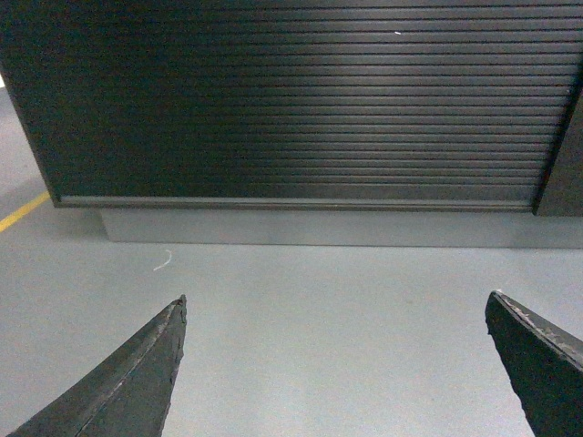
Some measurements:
<question>What's the distance from my viewpoint to point (363, 205)? Report lengths in centimetres.</question>
<answer>99.4</answer>
<question>Checking: how far is point (30, 72) from my camera right now? Report lengths in centimetres.</question>
<answer>84.5</answer>
<question>Am I right that point (400, 54) is closer to the camera than point (110, 208), or not? Write 1 for yes and 0 for no.</question>
<answer>1</answer>
<question>Please determine how far apart point (30, 72) and point (55, 130) are. Report lengths in centimetres.</question>
<answer>13.7</answer>
<question>Say whether point (126, 344) is located less than 20 centimetres from the camera that shot this. Write 1 for yes and 0 for no.</question>
<answer>1</answer>
<question>What's the depth to point (55, 130)? Report lengths in centimetres.</question>
<answer>91.7</answer>
<question>Report the depth value at point (503, 208). Report lengths in centimetres.</question>
<answer>95.2</answer>
<question>Say how far point (363, 205) is from point (126, 344). Report lengths in centimetres.</question>
<answer>94.3</answer>
